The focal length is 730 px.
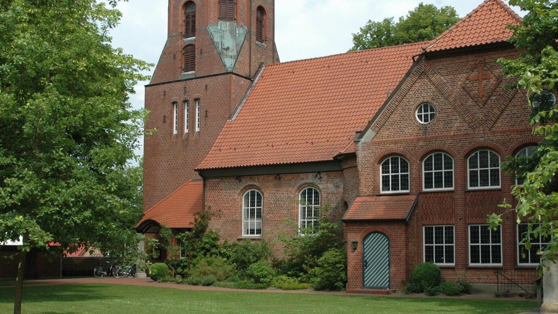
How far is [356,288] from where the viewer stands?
85.0 ft

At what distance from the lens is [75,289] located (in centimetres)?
2796

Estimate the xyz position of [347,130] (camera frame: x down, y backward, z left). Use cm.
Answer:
(-109, -3055, -285)

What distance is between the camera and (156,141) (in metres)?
38.6

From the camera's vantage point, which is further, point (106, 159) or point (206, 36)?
point (206, 36)

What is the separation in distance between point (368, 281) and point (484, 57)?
28.6ft

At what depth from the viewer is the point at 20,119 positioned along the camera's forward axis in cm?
1297

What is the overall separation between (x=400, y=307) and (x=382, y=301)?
2089mm

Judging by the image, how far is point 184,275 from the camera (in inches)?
1264

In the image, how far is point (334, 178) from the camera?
97.7 ft

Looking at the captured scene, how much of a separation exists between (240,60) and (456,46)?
46.6 ft

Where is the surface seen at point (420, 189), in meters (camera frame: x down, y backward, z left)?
(1.14, -25.87, -4.98)

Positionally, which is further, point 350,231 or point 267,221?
point 267,221

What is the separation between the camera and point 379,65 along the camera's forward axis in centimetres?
3280

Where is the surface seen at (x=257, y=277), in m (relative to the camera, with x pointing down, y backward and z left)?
(4.85, -29.54, 0.88)

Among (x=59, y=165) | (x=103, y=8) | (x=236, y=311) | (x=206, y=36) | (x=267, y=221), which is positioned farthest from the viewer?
(x=206, y=36)

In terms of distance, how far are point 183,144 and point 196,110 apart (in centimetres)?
190

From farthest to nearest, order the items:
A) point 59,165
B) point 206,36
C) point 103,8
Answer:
point 206,36 > point 103,8 > point 59,165

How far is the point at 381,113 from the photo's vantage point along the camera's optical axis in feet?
88.1

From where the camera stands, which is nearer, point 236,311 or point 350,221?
point 236,311

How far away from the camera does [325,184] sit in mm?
29975

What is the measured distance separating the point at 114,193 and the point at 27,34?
3.32 metres

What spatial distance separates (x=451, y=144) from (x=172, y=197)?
15804mm
